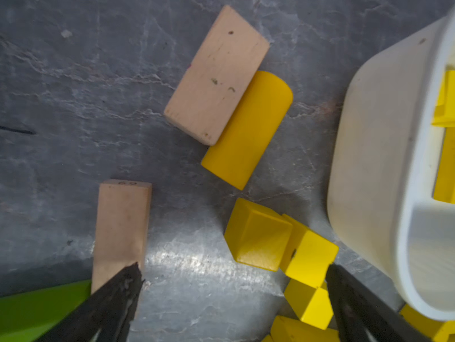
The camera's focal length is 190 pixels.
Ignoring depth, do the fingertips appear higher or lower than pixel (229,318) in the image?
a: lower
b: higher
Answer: b: higher
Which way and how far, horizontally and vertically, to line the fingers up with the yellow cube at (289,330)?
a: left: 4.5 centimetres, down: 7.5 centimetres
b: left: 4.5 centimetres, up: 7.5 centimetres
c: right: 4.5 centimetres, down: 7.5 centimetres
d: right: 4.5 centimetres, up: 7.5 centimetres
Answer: c: right: 4.5 centimetres, down: 7.5 centimetres
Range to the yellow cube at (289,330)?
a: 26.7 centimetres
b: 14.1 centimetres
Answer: b: 14.1 centimetres
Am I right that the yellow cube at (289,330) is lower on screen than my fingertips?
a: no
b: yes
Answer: b: yes
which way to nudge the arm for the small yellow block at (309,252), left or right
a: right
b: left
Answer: a: right
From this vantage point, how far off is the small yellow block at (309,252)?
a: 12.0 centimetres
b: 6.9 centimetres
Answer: a: 12.0 centimetres
